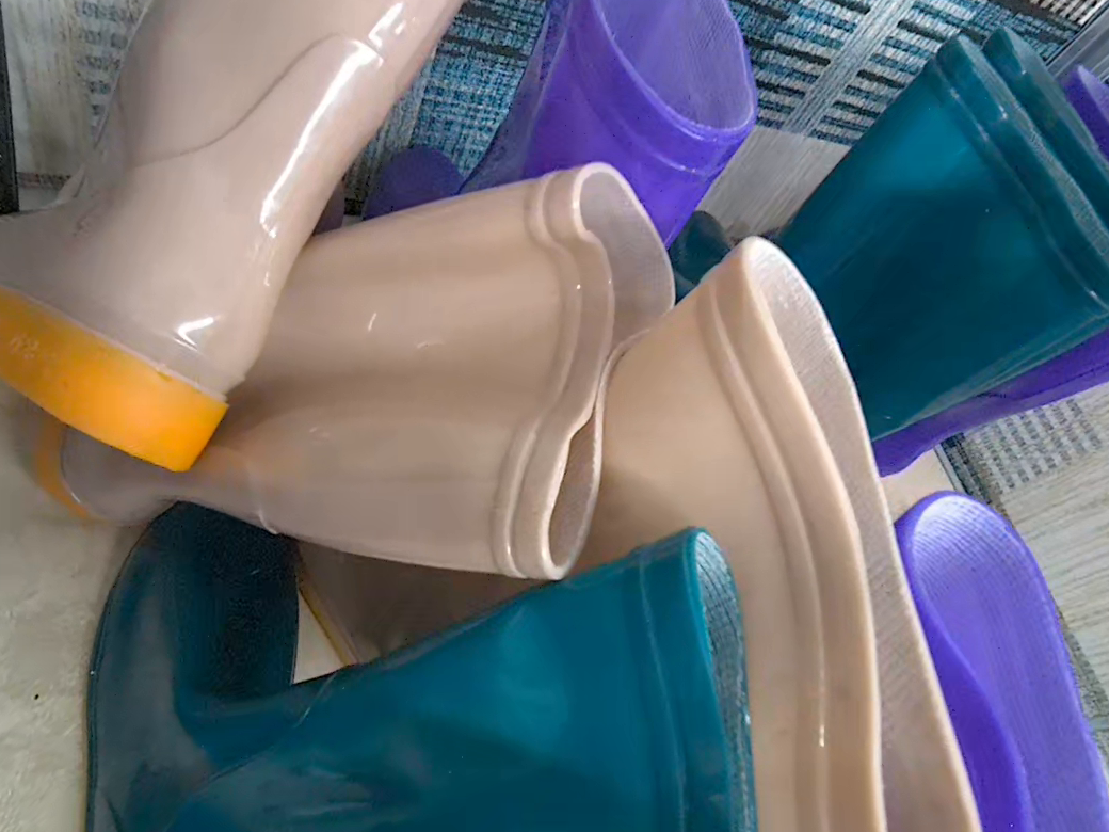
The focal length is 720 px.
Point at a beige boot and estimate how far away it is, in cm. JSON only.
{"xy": [408, 434], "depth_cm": 23.2}
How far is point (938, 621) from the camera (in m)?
0.176
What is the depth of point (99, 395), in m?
0.232
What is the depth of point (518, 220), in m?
0.240
